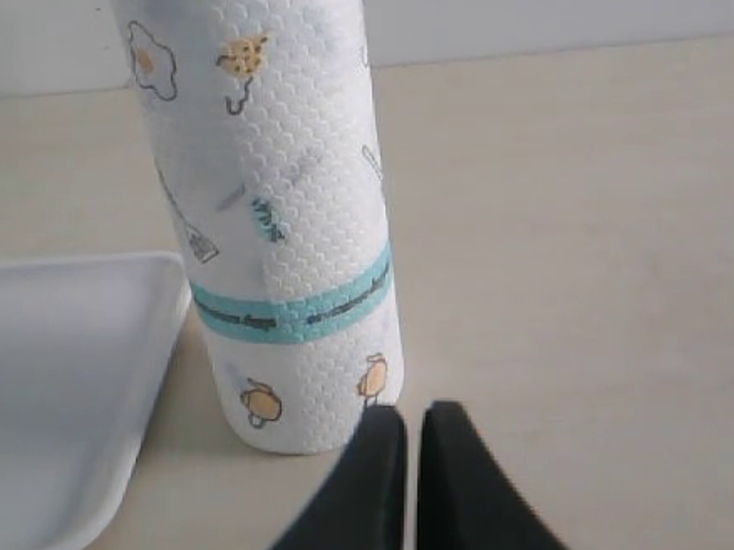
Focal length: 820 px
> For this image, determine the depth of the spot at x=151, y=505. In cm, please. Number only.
34.4
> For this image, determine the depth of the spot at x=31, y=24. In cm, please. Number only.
66.2
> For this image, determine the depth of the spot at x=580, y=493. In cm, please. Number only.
32.0
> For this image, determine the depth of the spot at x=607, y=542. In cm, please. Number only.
30.2
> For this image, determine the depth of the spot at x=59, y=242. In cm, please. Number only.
51.2
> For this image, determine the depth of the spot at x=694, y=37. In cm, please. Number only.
65.0
